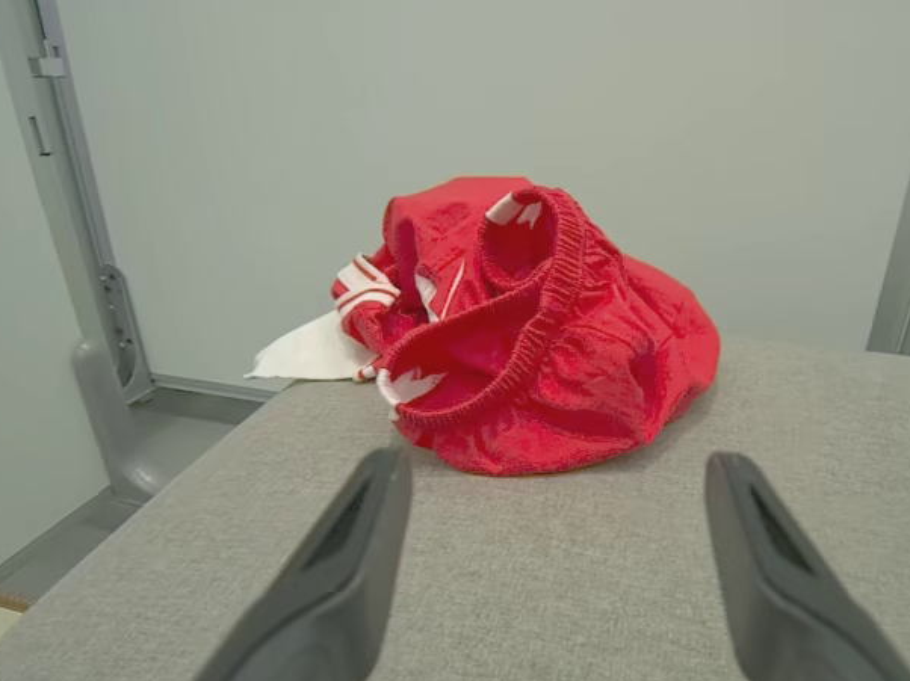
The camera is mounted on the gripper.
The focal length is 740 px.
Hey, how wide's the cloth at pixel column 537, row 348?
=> 5.3 inches
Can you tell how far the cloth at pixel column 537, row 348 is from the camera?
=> 13.3 inches
